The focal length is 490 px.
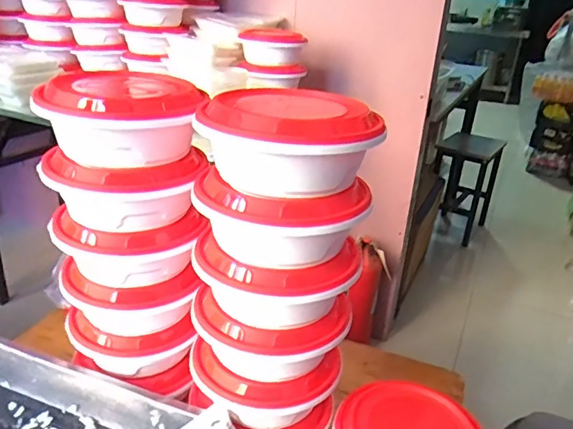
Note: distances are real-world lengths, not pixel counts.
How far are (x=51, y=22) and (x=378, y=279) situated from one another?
3.980 feet

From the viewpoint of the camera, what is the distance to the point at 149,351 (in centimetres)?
55.7

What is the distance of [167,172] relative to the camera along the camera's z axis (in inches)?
19.26

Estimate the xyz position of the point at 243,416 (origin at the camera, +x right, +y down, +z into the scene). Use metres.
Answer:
(-0.045, 0.209, 0.509)

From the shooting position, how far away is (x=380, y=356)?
851 millimetres

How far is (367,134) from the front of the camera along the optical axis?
1.271ft

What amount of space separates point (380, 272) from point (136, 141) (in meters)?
1.114

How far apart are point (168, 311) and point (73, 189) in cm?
17.4

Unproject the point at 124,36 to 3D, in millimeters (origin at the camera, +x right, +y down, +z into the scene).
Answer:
(-433, -477, 1318)

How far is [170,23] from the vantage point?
1309 mm

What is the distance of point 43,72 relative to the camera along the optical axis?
128.3 cm

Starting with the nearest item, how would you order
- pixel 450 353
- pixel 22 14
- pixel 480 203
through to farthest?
pixel 22 14 < pixel 450 353 < pixel 480 203

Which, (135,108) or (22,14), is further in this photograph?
(22,14)

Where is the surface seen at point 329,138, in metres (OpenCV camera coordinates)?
(0.032, -0.058, 0.374)

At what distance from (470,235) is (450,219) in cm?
14.1

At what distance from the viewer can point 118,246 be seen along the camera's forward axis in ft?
1.604

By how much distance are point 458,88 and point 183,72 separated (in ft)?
3.658

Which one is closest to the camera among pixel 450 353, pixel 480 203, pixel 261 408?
pixel 261 408

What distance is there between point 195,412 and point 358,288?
39.78 inches

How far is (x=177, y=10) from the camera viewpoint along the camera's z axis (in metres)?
1.316

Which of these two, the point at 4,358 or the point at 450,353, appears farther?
the point at 450,353

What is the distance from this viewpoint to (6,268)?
1.654 meters

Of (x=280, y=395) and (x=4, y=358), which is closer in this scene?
(x=280, y=395)
